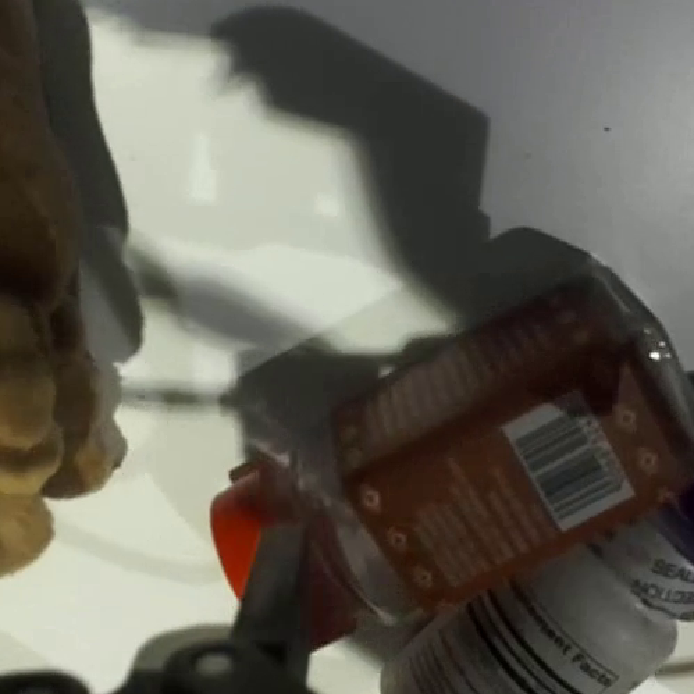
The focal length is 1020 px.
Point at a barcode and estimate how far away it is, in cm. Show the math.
Pixel: (572, 467)
Edge pixels: (533, 480), (605, 440)
Size in the image = sqrt((605 - 533)**2 + (480 - 440)**2) = 82 px
Real size ~ 1.7 cm
Distance from the camera = focal length * real size / size in the image = 1020 * 1.7 / 82 = 21.1 cm
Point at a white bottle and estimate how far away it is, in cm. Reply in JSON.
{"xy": [529, 658], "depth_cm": 23.6}
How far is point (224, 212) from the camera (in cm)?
22.4
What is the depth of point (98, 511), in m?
0.26
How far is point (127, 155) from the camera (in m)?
0.22
